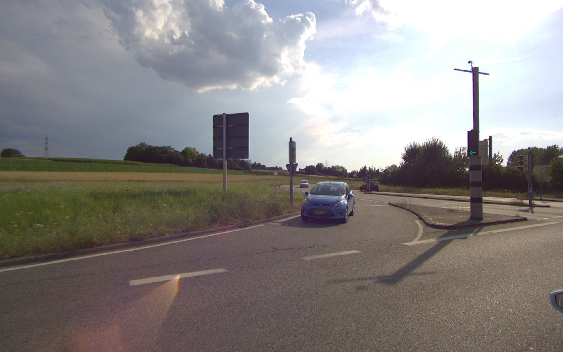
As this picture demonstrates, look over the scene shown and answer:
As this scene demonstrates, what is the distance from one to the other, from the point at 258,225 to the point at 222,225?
128 cm

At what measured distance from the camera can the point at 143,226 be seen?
7.19 m

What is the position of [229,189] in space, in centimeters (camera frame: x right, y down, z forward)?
(-294, 58, 1560)

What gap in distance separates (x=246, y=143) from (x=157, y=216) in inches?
347

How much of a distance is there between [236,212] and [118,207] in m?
3.94

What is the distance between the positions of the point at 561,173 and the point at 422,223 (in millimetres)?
43344

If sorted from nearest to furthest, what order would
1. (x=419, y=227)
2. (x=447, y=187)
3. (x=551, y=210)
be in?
(x=419, y=227) < (x=551, y=210) < (x=447, y=187)

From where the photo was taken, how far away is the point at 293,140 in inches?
605

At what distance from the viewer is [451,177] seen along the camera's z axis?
4681 cm

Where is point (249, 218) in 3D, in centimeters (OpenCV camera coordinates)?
(-113, 129, 948)

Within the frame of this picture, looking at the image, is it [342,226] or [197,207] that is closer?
[342,226]

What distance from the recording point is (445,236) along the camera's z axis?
7663 mm

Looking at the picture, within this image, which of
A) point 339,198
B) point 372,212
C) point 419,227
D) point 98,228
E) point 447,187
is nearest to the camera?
point 98,228

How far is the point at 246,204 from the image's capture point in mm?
10686

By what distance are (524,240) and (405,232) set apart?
2.80 m

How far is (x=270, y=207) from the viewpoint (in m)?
11.4

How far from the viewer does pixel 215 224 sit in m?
8.50

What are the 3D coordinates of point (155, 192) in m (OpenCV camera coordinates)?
(-5.48, 0.61, 12.32)

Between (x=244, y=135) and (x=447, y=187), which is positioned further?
(x=447, y=187)

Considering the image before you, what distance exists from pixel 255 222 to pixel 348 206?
372cm

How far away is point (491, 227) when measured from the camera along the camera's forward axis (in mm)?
9340

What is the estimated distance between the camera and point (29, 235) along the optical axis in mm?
5963

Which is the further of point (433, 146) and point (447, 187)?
point (433, 146)
